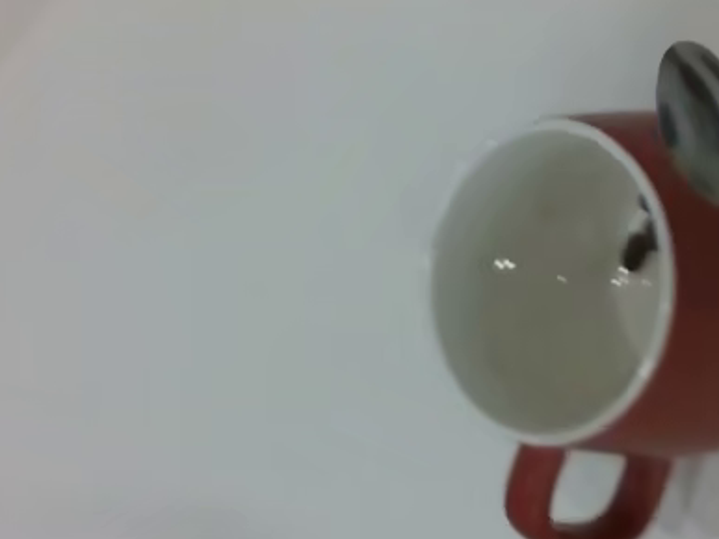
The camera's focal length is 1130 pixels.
How far back from the lens is pixel (194, 534)?
(1) 350 mm (2) 548 mm (3) 1345 mm (4) 858 mm
=> 2
Is pixel (491, 329) or pixel (465, 36) the nearer one?
(1) pixel (491, 329) (2) pixel (465, 36)
=> 1
Work out how far pixel (194, 534) is from pixel (465, 36).
(1) 278 mm (2) 95 mm (3) 163 mm
=> 1
Measure how much further back pixel (58, 177) is relative to pixel (415, 73).
(1) 138 mm (2) 236 mm (3) 81 mm (4) 403 mm
=> 2
In the actual world, pixel (417, 407) is how far from pixel (415, 73)?
(1) 126 mm (2) 274 mm (3) 186 mm
=> 1
For pixel (264, 197) and pixel (417, 407), how much farther from the camera is the first?
(1) 38 mm (2) 82 mm
=> 2
